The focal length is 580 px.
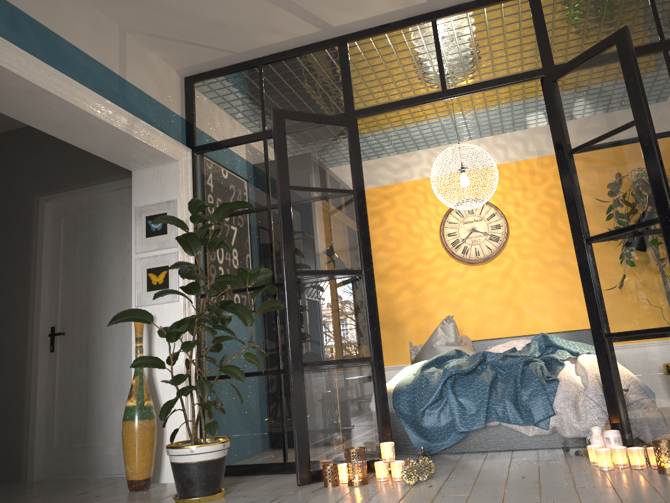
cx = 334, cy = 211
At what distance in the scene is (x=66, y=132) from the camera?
3.70 meters

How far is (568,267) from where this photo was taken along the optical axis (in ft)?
19.5

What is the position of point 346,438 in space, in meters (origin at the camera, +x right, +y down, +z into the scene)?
(0.07, 1.34, 3.44)

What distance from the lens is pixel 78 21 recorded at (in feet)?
11.7

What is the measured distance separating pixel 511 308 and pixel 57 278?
172 inches

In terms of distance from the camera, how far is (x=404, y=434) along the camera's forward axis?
13.2ft

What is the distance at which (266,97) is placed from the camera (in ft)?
14.5

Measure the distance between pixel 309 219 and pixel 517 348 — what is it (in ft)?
8.00

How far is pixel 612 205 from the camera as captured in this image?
129 inches

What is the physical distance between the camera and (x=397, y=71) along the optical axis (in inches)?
162

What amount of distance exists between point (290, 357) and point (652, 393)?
196 cm

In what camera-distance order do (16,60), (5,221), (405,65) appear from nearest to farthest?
(16,60) < (405,65) < (5,221)

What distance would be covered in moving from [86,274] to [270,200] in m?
1.85

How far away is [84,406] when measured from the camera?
4.57 metres

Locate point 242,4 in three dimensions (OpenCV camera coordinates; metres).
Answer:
(-0.61, -1.37, 3.84)

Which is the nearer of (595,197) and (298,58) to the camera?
(595,197)

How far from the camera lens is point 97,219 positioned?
494 cm

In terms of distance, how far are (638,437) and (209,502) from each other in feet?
7.58

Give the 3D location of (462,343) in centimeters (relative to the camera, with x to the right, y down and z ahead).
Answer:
(117, 121, 533)

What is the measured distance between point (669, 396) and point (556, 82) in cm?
193

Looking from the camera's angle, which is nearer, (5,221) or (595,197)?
(595,197)

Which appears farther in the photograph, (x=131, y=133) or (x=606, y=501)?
(x=131, y=133)

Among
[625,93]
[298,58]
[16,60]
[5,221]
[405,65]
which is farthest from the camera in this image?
[5,221]
